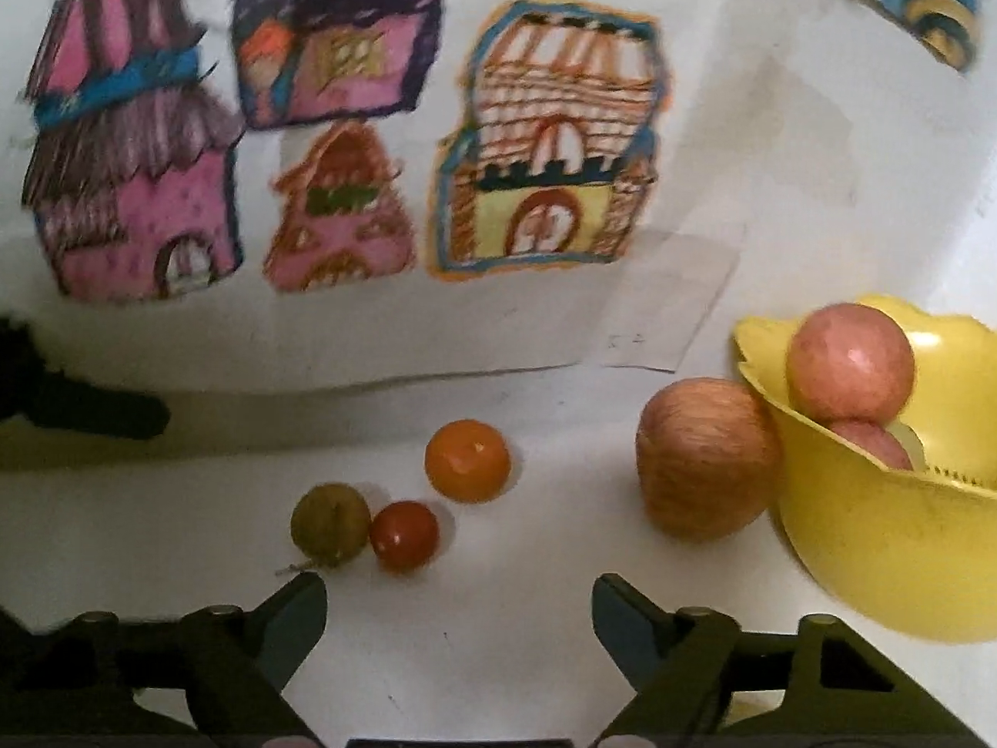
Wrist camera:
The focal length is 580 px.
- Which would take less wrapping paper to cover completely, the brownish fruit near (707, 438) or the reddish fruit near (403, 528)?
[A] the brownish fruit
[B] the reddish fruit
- B
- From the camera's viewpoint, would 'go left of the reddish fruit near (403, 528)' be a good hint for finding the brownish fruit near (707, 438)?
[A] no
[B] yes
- A
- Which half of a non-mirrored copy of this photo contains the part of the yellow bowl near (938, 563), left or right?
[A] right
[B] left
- A
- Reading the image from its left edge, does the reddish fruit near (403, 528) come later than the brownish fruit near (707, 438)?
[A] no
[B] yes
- A
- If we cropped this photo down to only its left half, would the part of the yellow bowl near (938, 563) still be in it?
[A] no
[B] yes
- A
